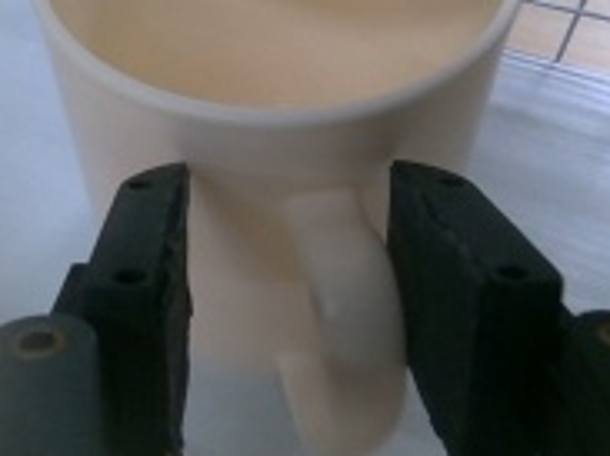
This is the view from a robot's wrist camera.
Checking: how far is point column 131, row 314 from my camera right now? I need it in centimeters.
7.2
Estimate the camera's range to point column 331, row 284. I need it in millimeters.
91
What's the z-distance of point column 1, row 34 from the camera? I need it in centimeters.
23.4
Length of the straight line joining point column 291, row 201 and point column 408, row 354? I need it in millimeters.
26
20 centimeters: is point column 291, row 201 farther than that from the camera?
No
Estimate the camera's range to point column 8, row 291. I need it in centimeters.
18.0
